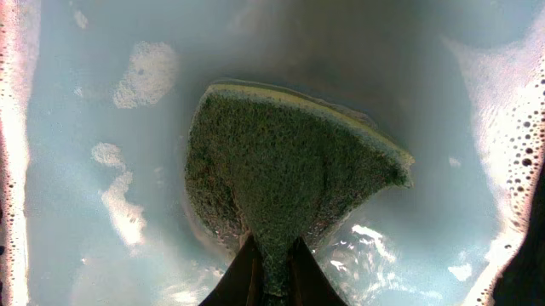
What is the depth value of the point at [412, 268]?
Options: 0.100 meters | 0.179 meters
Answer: 0.100 meters
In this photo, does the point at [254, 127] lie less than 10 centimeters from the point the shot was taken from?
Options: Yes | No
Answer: Yes
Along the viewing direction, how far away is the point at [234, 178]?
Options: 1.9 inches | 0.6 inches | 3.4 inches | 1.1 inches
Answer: 3.4 inches
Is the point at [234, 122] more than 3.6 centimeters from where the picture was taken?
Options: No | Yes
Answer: Yes
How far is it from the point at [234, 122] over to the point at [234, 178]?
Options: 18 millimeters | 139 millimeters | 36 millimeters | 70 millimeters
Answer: 18 millimeters
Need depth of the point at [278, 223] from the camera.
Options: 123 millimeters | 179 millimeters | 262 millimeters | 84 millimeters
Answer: 84 millimeters
